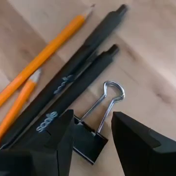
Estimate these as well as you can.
claw alignment to the small black binder clip near <89, 143> (mm; count left and down as positive): (4, 19)
